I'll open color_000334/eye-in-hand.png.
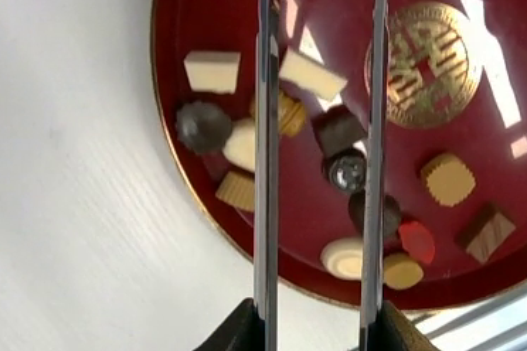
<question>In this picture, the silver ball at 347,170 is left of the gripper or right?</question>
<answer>right</answer>
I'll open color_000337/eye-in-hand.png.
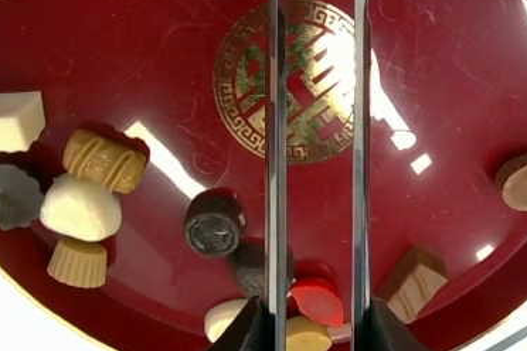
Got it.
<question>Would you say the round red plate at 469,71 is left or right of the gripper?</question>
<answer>right</answer>
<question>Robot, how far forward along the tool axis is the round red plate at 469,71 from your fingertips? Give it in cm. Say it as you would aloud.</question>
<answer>thirteen centimetres</answer>
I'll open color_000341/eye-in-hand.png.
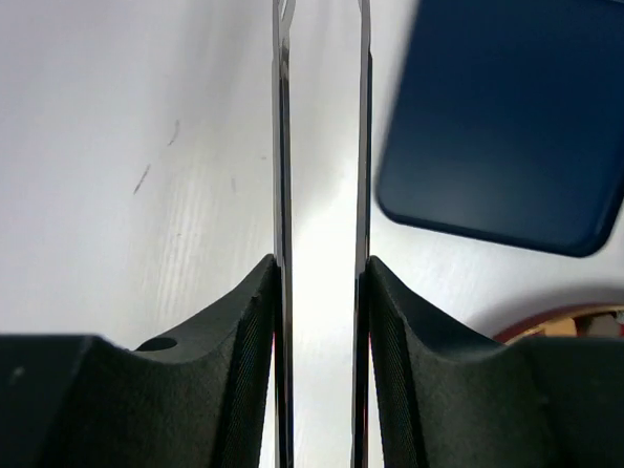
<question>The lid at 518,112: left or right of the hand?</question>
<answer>right</answer>
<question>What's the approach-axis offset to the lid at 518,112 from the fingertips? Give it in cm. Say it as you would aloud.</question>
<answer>seventeen centimetres</answer>
